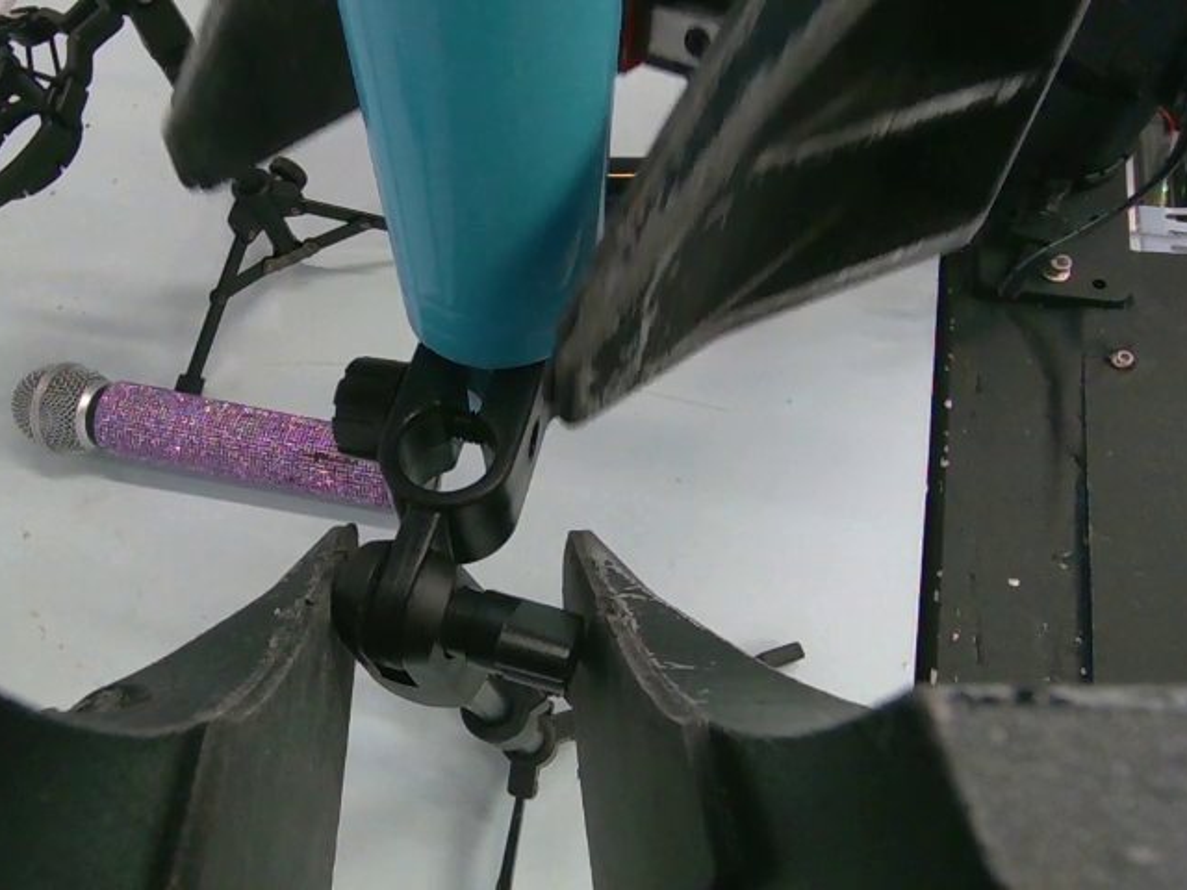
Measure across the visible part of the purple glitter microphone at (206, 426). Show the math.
True size ~ 4.0 cm
Opposite edges: (198, 473), (211, 398)
Apparent size = sqrt((211 - 198)**2 + (473 - 398)**2) = 76 px
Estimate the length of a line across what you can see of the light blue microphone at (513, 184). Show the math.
True size ~ 3.0 cm
Opposite edges: (379, 184), (601, 184)
Apparent size = 601 - 379 = 222 px
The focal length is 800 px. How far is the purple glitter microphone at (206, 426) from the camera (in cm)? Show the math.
Depth = focal length * true size / apparent size = 800 * 4.0 / 76 = 42.1 cm
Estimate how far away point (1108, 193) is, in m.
0.415
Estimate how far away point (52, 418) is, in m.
0.422
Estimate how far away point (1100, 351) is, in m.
0.388
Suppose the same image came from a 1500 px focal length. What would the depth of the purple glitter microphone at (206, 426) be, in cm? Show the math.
Depth = focal length * true size / apparent size = 1500 * 4.0 / 76 = 78.9 cm
